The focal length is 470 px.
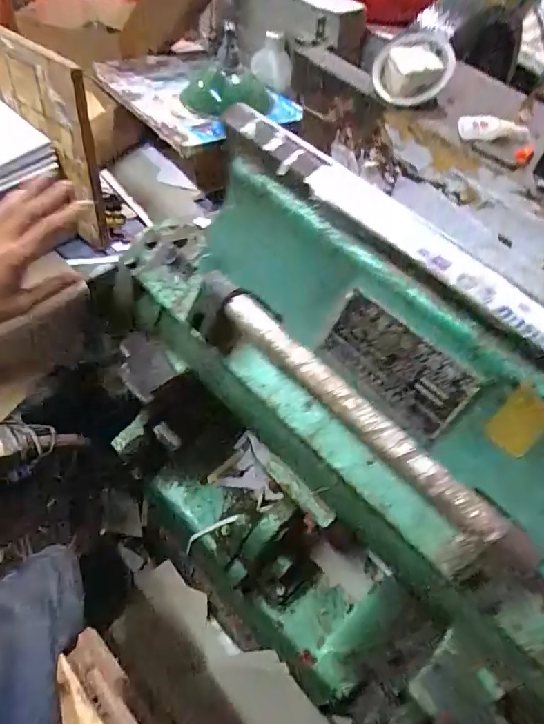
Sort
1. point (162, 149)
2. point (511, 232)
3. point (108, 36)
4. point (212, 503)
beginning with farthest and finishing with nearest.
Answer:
point (108, 36), point (162, 149), point (212, 503), point (511, 232)

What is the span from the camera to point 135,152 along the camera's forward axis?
1070 millimetres

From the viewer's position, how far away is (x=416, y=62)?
653mm

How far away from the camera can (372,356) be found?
1.851 feet

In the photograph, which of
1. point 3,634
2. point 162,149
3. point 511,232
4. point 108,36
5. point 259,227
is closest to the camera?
point 3,634

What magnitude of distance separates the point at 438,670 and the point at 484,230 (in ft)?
1.773

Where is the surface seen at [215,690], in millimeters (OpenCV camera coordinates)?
(-119, 697, 1006)

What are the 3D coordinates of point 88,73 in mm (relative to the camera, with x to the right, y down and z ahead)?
(-360, -567, 932)

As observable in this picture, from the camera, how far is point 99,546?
110.4 cm

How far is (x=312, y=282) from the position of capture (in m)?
0.614

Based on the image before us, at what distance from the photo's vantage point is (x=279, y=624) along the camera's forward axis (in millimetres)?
826

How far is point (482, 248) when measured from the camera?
0.643 m

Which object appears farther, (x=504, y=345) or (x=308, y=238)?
(x=308, y=238)

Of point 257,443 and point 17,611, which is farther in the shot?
point 257,443

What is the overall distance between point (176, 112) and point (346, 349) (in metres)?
0.697

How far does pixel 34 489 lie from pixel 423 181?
1.037 m

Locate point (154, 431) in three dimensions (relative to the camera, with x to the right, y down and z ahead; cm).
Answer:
(-22.4, 13.2, 90.2)

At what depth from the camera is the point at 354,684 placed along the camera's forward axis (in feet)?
2.573

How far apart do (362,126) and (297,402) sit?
0.400m

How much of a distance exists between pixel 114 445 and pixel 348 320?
1.718 feet

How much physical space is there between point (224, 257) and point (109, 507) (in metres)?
0.713

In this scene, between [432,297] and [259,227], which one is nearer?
[432,297]

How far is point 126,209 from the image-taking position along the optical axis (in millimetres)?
909
